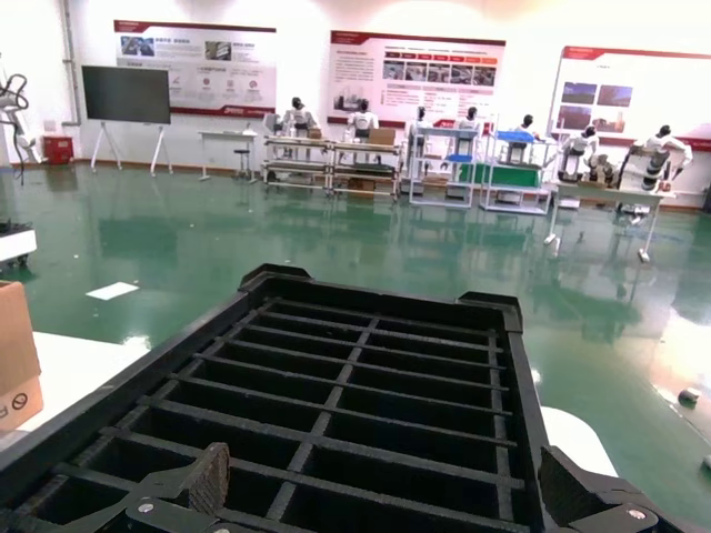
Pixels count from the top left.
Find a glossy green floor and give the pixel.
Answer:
x=279, y=238
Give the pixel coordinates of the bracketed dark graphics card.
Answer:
Not in this picture.
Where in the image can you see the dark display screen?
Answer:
x=126, y=93
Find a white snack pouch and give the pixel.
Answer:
No white snack pouch in this image.
